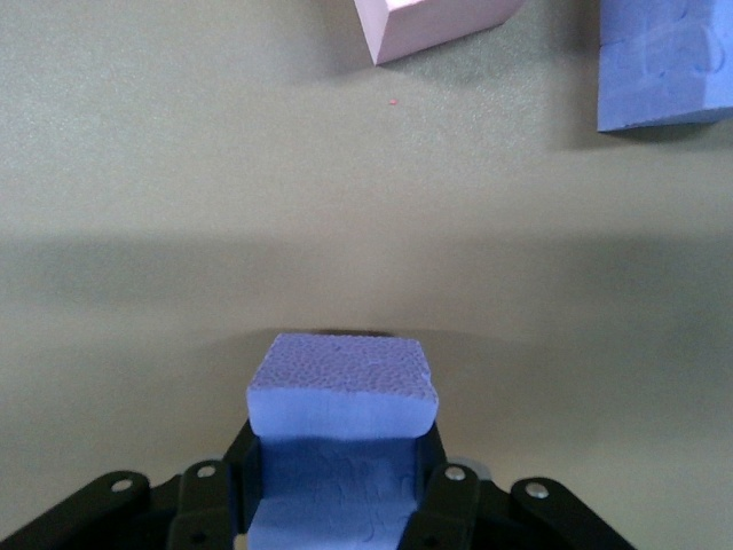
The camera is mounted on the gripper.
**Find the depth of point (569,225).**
20.7 centimeters

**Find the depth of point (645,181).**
20.5 centimeters

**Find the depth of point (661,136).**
20.1 centimeters

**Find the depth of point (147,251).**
19.7 centimeters

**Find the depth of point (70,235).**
19.3 centimeters

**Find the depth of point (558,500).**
10.3 centimeters

